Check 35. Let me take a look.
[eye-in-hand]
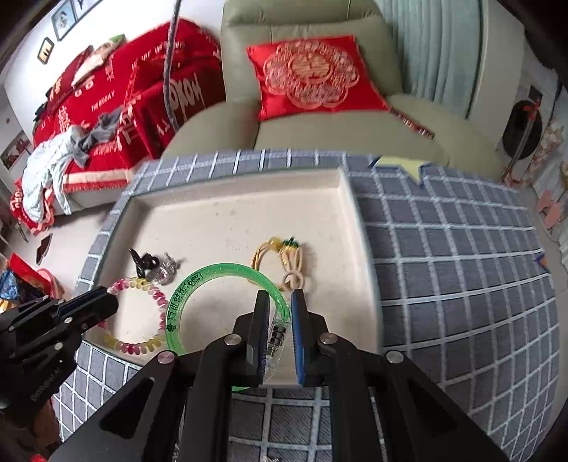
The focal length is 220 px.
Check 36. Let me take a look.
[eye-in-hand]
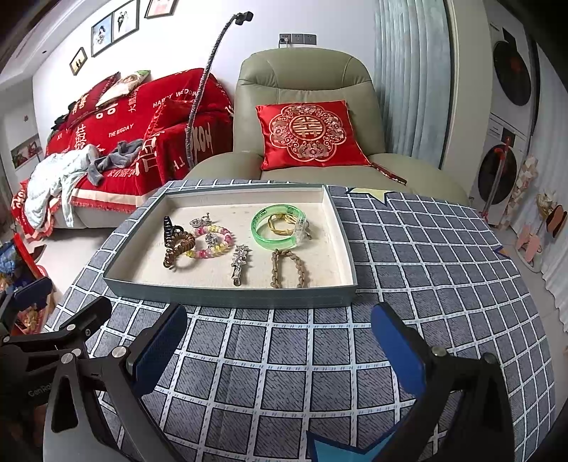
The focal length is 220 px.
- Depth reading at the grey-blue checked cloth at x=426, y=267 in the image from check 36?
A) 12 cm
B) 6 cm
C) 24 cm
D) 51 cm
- C
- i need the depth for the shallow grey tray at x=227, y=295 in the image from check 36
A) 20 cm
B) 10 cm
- A
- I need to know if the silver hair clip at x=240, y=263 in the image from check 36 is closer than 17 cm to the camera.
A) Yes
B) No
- B
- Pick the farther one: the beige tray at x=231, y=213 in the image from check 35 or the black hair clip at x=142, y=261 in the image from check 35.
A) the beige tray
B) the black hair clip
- A
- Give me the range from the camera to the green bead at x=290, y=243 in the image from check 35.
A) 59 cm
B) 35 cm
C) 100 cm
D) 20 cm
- D
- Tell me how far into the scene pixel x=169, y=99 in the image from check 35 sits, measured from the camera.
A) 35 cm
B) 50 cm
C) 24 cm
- B
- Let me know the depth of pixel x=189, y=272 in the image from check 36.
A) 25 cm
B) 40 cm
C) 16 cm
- A
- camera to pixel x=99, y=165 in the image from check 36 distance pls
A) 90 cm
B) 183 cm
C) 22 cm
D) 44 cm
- A
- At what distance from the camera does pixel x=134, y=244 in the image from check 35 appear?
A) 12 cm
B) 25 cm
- B
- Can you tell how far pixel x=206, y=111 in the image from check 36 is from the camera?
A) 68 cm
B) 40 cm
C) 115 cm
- C
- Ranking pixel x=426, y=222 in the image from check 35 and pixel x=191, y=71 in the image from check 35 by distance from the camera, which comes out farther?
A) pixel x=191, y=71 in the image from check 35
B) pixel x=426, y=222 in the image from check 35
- A
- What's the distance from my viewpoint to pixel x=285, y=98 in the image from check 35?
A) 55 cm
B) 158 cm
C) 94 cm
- A
